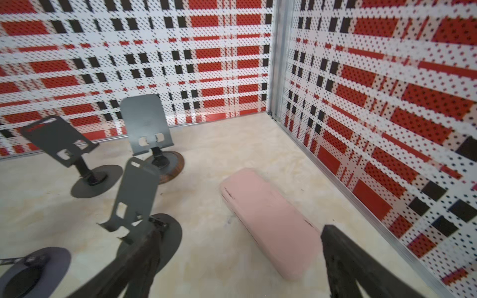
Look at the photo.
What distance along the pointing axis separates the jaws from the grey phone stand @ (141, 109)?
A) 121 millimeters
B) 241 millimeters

B

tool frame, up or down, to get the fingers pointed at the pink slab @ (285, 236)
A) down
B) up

A

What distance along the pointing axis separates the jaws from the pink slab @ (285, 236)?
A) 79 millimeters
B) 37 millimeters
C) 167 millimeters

A

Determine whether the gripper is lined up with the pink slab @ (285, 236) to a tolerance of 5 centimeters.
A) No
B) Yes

A

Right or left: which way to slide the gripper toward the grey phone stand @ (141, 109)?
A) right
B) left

B

